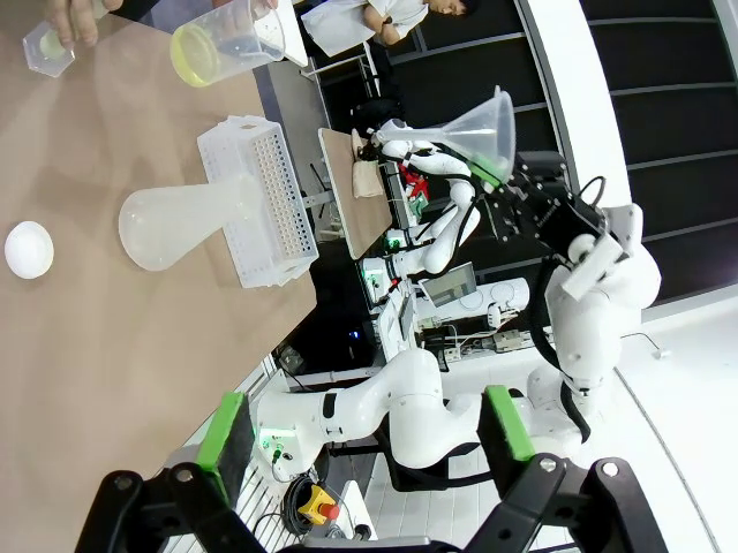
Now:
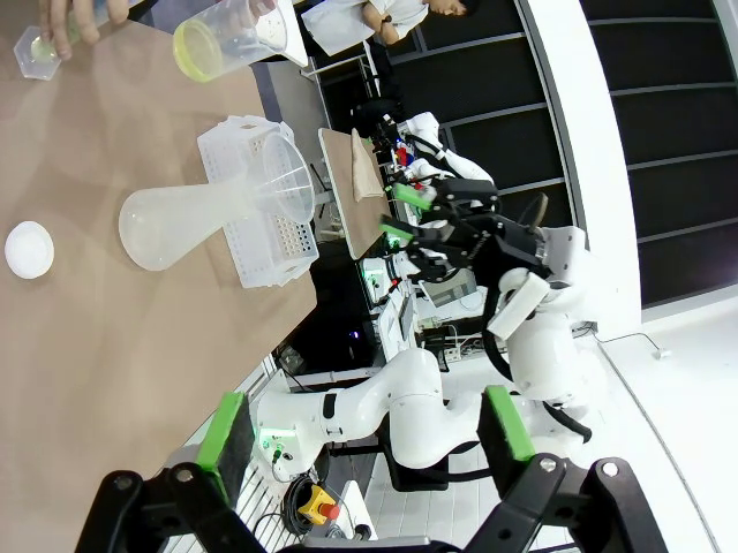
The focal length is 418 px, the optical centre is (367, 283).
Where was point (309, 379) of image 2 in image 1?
[309, 379]
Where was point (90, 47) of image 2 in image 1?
[90, 49]
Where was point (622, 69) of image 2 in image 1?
[622, 69]
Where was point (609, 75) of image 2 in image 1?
[609, 75]
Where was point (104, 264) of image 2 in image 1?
[104, 264]
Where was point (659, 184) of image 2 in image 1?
[658, 184]
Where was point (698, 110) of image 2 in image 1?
[697, 109]
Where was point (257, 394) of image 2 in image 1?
[257, 394]
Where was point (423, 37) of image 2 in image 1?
[423, 37]
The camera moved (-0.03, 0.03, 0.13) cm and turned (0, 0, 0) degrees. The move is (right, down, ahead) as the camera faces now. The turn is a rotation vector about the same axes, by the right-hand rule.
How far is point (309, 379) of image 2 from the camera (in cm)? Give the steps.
Match in image 1: (309, 379)
Lens distortion: small
Corrected for the turn = (309, 379) rotated by (0, 0, 0) degrees = (309, 379)
Shift in x = 309 - 309 = 0 px, too small to triangulate
Estimated depth ~ 216.2 cm
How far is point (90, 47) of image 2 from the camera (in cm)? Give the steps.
Match in image 1: (90, 49)
Lens distortion: too large to triangulate
Estimated depth ~ 38.7 cm
